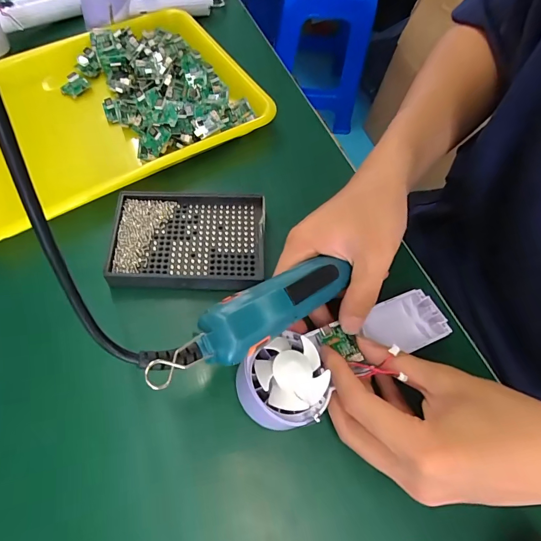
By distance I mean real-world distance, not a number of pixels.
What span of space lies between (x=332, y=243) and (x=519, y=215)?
0.161 meters

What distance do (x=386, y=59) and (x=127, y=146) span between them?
1.189 m

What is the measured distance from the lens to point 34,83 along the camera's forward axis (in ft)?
1.238

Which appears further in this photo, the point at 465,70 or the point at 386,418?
the point at 465,70

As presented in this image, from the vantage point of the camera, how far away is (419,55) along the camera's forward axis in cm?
109.9

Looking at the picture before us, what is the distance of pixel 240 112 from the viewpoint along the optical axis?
0.393 meters

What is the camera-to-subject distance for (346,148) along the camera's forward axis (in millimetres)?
1395

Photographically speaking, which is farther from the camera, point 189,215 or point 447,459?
point 189,215

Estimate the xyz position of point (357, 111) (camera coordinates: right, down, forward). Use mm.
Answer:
(308, -591, 1331)

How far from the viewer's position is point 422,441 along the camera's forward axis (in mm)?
208

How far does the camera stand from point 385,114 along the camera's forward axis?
4.119ft

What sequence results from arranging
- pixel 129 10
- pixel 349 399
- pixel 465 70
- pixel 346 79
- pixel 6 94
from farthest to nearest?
pixel 346 79 > pixel 129 10 > pixel 6 94 > pixel 465 70 > pixel 349 399

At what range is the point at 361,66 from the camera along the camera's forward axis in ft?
4.001

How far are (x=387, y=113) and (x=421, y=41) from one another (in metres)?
0.227

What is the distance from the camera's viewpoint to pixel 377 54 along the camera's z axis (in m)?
1.228

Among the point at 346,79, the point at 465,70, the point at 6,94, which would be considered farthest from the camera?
the point at 346,79

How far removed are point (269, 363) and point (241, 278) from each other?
0.083m

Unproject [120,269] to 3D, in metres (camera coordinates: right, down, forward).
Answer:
(-0.132, -0.001, 0.293)

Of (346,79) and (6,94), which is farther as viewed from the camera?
(346,79)

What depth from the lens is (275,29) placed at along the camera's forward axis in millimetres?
1445

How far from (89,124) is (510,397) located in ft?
1.458

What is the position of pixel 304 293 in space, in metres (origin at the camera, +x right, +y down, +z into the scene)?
(0.018, 0.013, 0.227)
